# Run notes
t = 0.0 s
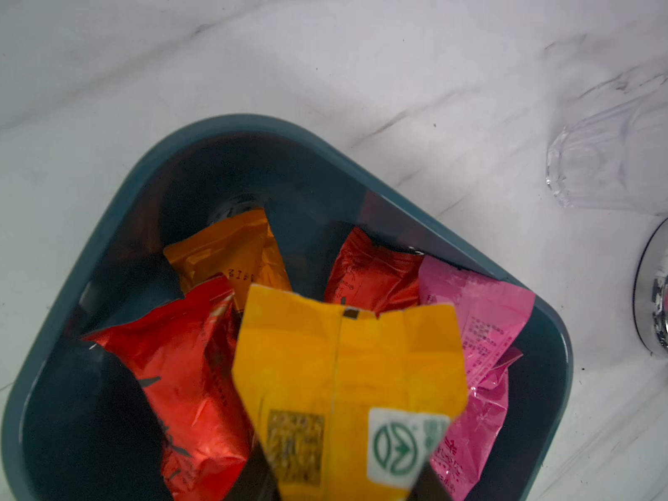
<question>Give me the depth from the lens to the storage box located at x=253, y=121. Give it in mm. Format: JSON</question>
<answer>{"value_mm": 92}</answer>
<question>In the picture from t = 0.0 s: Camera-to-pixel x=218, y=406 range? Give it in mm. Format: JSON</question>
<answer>{"value_mm": 95}</answer>
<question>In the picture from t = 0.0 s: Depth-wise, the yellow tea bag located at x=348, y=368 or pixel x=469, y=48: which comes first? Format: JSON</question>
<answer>{"value": "yellow tea bag located at x=348, y=368"}</answer>
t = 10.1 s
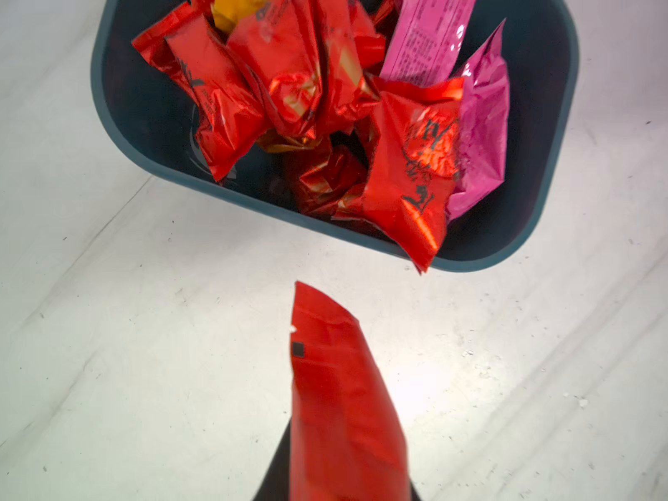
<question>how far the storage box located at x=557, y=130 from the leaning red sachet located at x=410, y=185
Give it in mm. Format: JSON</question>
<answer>{"value_mm": 93}</answer>
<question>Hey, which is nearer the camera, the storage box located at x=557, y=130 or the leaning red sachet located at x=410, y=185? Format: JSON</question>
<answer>{"value": "leaning red sachet"}</answer>
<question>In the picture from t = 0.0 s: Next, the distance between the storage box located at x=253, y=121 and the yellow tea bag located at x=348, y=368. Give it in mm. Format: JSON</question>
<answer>{"value_mm": 77}</answer>
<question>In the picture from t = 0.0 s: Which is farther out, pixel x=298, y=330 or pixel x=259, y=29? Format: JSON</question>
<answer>{"value": "pixel x=259, y=29"}</answer>
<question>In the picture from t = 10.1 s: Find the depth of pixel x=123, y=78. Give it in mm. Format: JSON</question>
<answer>{"value_mm": 136}</answer>
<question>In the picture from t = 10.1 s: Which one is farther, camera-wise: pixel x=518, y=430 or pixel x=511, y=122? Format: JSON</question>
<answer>{"value": "pixel x=518, y=430"}</answer>
